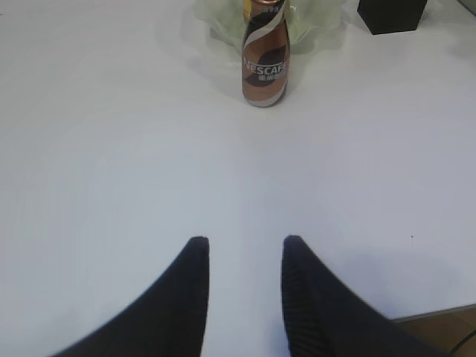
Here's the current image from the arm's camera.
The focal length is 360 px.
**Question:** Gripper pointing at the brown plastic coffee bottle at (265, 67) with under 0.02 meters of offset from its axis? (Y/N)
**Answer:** N

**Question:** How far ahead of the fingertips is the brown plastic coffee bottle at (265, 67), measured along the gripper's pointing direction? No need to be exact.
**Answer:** Around 0.33 meters

